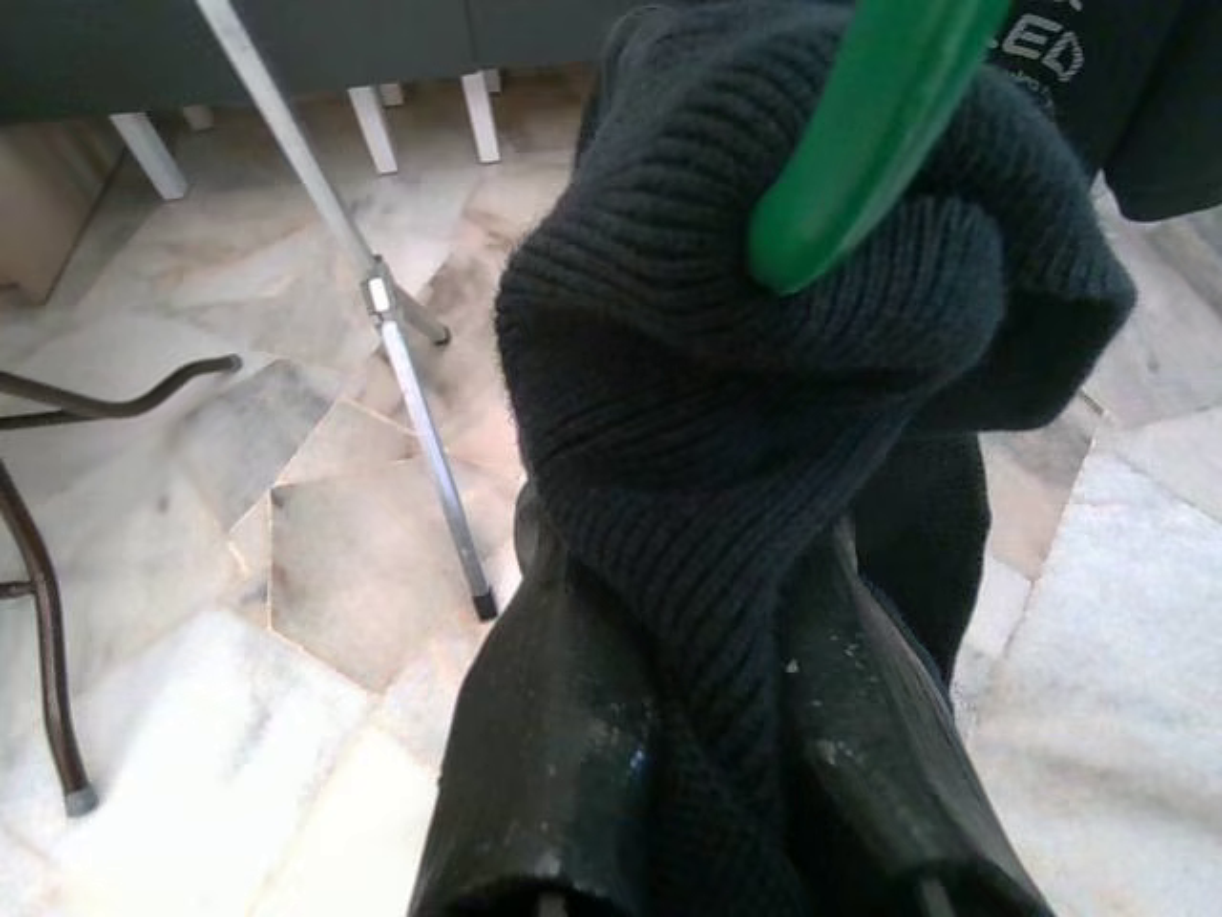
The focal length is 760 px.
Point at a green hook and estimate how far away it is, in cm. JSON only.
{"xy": [909, 56], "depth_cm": 6.4}
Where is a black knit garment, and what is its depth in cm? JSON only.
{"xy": [707, 415], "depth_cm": 6.0}
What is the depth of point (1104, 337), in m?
0.069
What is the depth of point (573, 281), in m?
0.061
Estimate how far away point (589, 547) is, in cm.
6.4
